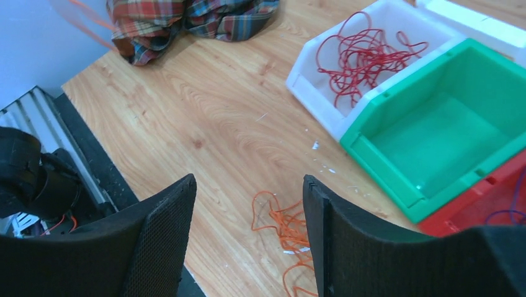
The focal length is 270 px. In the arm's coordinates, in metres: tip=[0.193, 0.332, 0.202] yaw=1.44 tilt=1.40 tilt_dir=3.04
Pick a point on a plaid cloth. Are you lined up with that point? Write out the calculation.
Plaid cloth: pixel (150, 21)
Where the gripper would land if lowered vertically: (286, 244)
Gap right in the image ≈ -0.204 m
Gap up in the image ≈ 0.354 m
Image right, in the arm's axes = (cos(yaw), sin(yaw)) = (cos(1.44), sin(1.44)) = (0.130, 0.991)
Image up, in the arm's axes = (-sin(yaw), cos(yaw)) = (-0.991, 0.130)
Move = gap right · image right + gap up · image up = -0.204 · (0.130, 0.991) + 0.354 · (-0.991, 0.130) = (-0.377, -0.156) m
New position = tip + move = (0.193, 0.332) + (-0.377, -0.156) = (-0.184, 0.176) m
Distance to move = √((-0.377)² + (-0.156)²) = 0.408 m
Lined up (within 0.02 m)? 0.408 ≥ 0.02, so no
